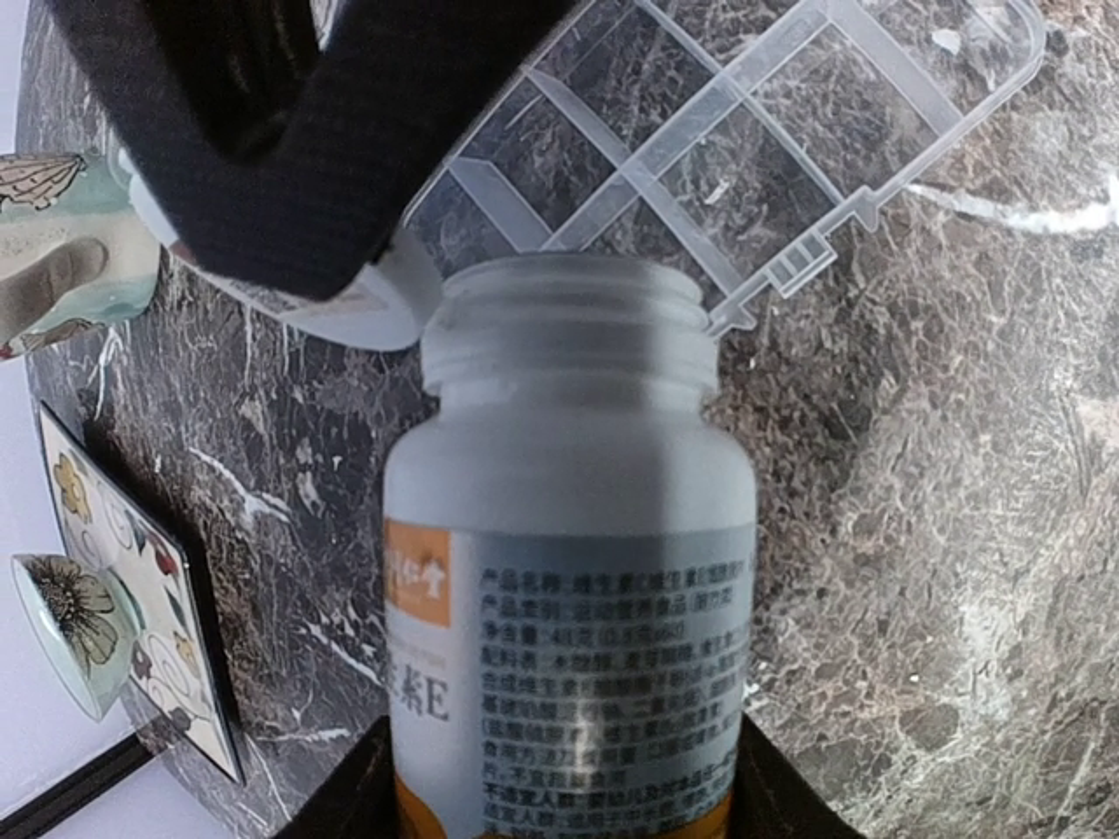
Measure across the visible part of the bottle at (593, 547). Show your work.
Real span ≈ 4.3 cm
Edges: (385, 547), (754, 547)
Span in pixels = 754 − 385 = 369 px
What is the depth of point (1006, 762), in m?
0.105
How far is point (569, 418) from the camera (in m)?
0.060
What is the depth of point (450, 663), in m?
0.059
